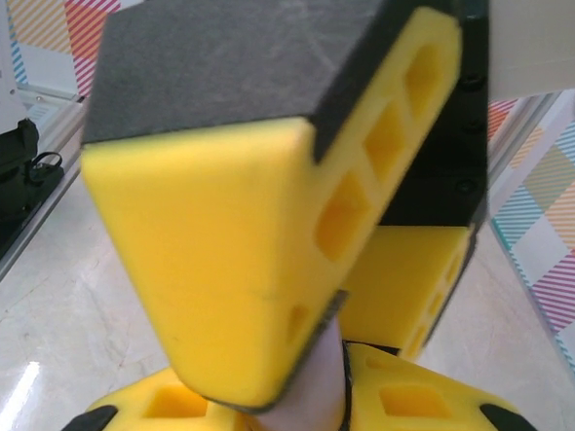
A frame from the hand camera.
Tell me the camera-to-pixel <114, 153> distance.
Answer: Its depth is about 4.6 cm.
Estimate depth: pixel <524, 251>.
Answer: It's about 65.5 cm away.
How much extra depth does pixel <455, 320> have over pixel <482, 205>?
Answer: Looks like 41.2 cm.
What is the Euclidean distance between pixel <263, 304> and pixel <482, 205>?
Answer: Looks like 8.7 cm.
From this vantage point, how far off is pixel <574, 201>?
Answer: 58.2 cm, roughly.
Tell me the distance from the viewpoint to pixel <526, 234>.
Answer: I'd estimate 66.2 cm.
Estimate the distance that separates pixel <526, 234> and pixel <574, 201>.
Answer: 10.0 cm
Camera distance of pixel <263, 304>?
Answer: Pixel <263, 304> sits about 4.5 cm away.
